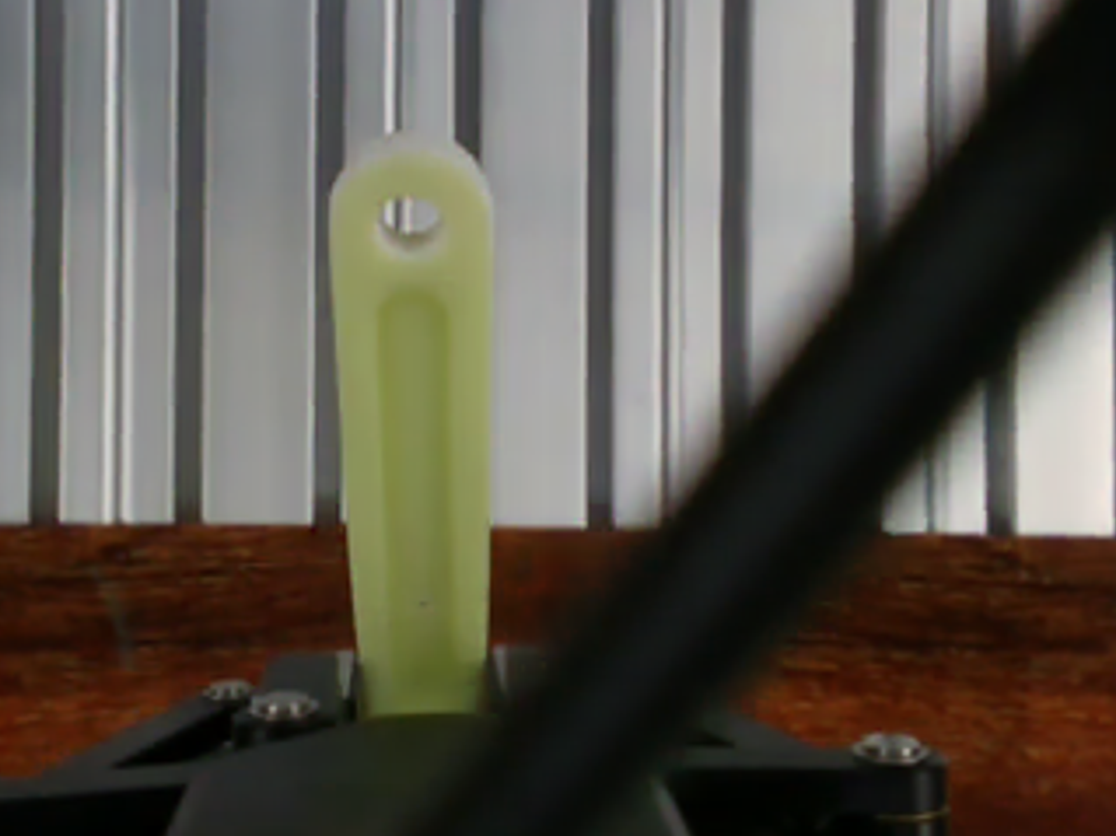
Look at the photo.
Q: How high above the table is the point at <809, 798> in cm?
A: 32.1
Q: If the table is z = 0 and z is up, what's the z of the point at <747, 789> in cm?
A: 31.9
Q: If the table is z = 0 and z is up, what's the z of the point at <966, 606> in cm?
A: 0.0
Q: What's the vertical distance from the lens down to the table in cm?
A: 45.3
